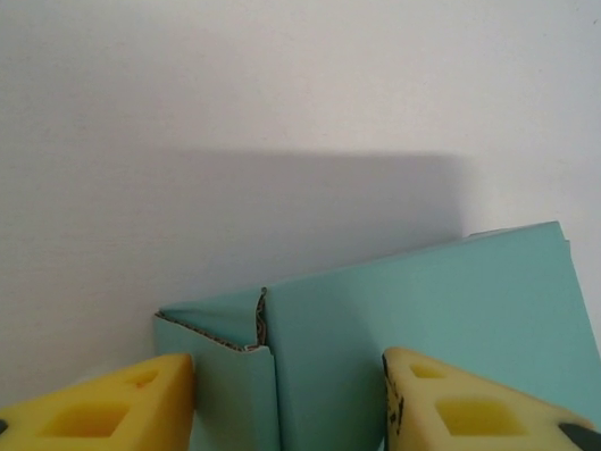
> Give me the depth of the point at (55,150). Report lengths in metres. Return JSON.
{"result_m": 0.091}
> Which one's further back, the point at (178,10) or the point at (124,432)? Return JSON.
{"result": "point at (178,10)"}
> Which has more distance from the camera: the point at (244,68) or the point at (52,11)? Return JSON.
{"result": "point at (244,68)"}
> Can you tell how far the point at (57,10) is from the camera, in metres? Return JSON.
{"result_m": 0.090}
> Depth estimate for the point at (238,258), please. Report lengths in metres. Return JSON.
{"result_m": 0.123}
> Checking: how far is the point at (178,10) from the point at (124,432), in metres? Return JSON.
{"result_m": 0.096}
